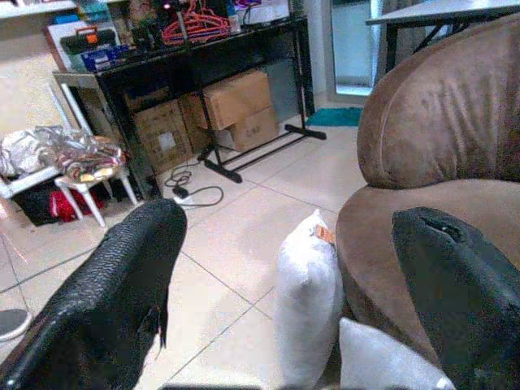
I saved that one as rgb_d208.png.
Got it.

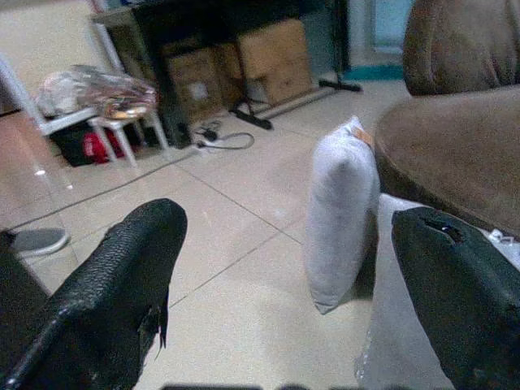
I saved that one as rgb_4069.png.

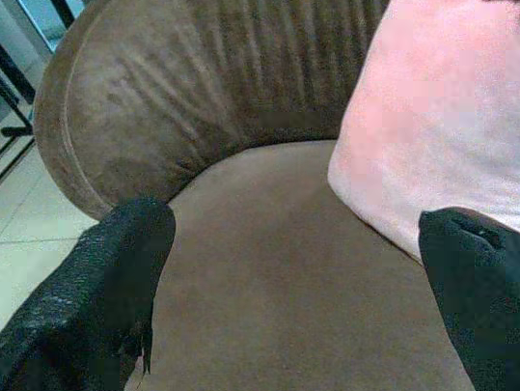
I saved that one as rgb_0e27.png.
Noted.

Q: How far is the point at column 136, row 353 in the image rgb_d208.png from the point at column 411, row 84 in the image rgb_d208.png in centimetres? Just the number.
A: 83.3
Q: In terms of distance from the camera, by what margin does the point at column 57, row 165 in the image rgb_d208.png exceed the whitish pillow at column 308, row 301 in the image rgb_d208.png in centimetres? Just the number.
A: 85.1
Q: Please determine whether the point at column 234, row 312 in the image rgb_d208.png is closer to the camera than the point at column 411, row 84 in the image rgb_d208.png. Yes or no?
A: No.
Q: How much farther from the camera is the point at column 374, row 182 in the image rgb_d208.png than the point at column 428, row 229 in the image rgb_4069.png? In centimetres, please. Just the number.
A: 75.9
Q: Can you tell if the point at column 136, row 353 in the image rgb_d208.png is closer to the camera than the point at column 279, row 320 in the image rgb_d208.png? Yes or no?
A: Yes.
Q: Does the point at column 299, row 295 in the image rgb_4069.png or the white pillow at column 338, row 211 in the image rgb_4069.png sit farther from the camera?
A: point at column 299, row 295 in the image rgb_4069.png
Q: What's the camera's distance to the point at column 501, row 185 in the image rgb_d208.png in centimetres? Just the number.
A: 76.4
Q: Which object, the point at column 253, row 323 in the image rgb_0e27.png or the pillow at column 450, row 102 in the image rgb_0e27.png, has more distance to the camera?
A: point at column 253, row 323 in the image rgb_0e27.png
